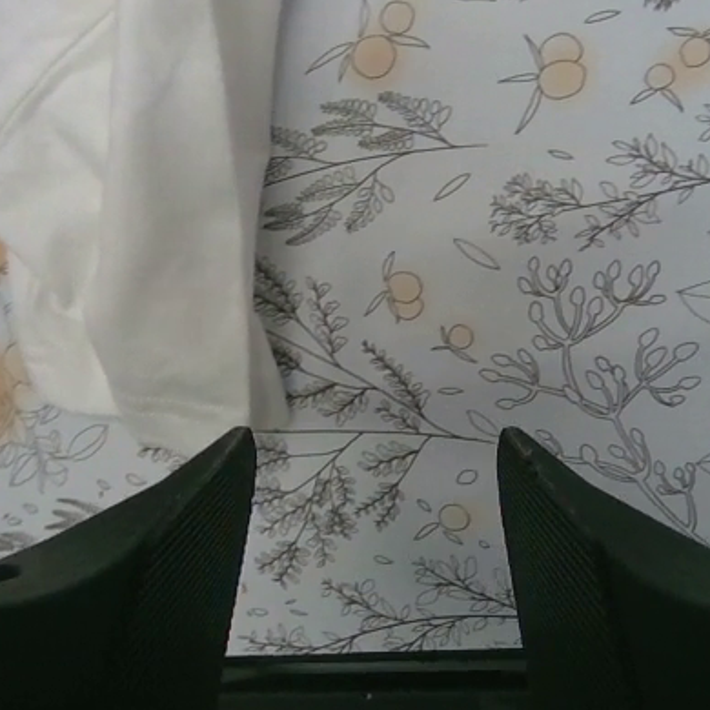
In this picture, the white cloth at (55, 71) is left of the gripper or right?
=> left
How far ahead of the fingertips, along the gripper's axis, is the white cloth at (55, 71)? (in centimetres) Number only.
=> 11.3
